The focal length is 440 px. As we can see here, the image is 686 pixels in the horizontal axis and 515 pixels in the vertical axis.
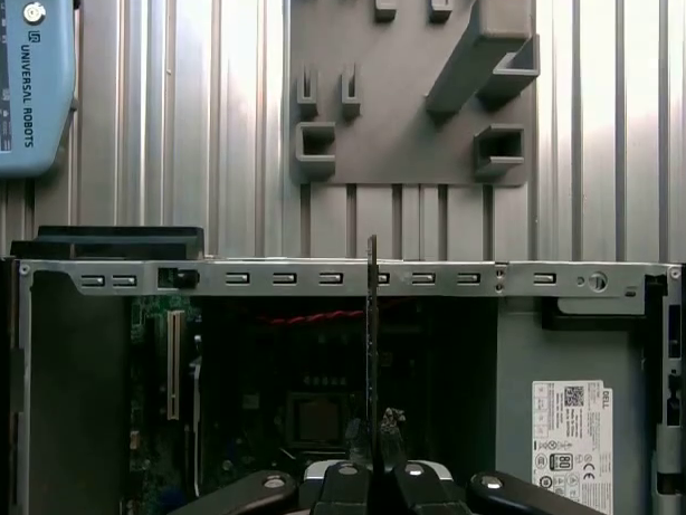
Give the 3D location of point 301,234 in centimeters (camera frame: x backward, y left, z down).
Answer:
(-38.1, 3.6, -2.0)

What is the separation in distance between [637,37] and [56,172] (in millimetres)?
519

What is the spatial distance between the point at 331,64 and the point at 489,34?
16.8 cm

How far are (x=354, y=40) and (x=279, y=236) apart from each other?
17.8 cm

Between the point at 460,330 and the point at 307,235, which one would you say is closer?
the point at 460,330

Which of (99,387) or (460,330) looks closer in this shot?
(460,330)

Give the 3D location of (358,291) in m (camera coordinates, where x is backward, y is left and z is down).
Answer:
(-0.211, -0.007, 0.016)

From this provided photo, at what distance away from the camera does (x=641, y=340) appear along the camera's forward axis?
0.227 metres

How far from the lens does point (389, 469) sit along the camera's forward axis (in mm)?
121

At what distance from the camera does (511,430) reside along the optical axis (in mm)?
227

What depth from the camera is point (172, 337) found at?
1.149ft

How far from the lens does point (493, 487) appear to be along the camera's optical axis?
0.106 metres

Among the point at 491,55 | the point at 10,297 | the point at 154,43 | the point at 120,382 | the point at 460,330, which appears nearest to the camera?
the point at 10,297

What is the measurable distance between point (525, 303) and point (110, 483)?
12.98 inches

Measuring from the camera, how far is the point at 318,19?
0.377 m

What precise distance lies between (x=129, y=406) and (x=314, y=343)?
0.165 metres

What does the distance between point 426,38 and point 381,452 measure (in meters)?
0.352

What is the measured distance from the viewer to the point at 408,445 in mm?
368

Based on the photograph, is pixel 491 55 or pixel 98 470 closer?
pixel 491 55

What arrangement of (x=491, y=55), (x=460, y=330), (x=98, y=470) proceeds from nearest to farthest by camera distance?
(x=491, y=55), (x=460, y=330), (x=98, y=470)

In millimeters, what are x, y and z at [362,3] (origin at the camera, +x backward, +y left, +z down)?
(-378, -17, -217)

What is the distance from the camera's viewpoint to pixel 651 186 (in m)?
0.386

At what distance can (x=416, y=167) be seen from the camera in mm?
378
